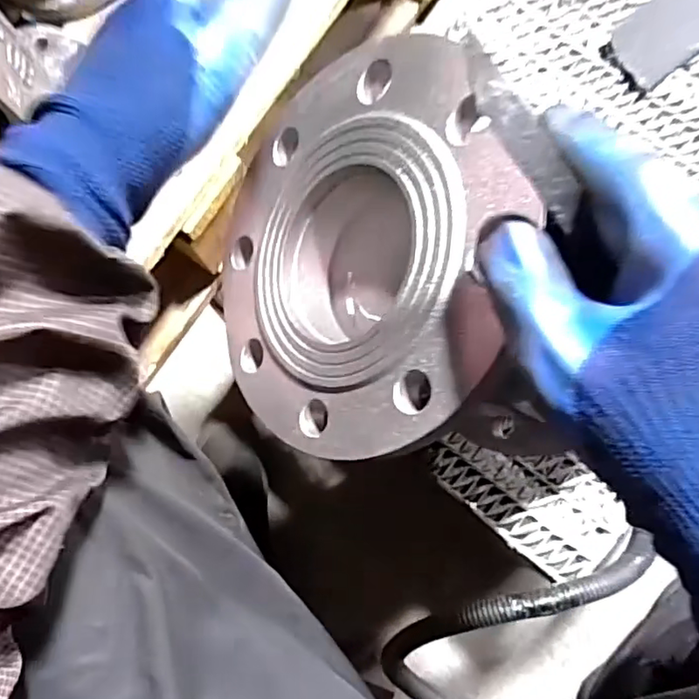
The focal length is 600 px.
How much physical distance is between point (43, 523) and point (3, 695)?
0.070 metres

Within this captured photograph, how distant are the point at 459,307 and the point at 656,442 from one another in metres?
0.095

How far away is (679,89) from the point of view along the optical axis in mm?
573

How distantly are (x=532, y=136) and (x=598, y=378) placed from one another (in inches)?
3.11

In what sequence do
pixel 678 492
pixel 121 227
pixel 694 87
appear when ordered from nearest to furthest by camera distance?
1. pixel 678 492
2. pixel 121 227
3. pixel 694 87

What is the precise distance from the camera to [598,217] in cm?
21.1

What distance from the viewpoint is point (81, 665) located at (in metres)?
0.256

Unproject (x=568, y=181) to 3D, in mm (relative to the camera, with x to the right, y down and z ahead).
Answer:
(72, -54, 214)

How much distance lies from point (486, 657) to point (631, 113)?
563 millimetres

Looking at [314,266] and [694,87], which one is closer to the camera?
[314,266]

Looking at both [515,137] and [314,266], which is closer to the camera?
[515,137]

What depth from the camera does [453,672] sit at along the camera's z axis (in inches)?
25.10

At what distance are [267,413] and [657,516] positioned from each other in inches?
7.68

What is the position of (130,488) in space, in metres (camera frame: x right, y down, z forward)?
(-0.114, 0.073, 0.296)

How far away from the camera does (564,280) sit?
210 millimetres

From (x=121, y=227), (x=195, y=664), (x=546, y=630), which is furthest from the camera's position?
(x=546, y=630)

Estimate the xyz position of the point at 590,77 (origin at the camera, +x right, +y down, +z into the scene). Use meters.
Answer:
(0.209, -0.232, 0.581)

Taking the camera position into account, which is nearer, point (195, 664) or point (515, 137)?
point (515, 137)

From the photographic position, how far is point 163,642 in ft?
0.898

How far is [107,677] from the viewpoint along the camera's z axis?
0.850 feet

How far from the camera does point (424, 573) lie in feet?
2.342

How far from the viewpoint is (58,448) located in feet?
0.774

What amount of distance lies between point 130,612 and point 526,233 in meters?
0.243
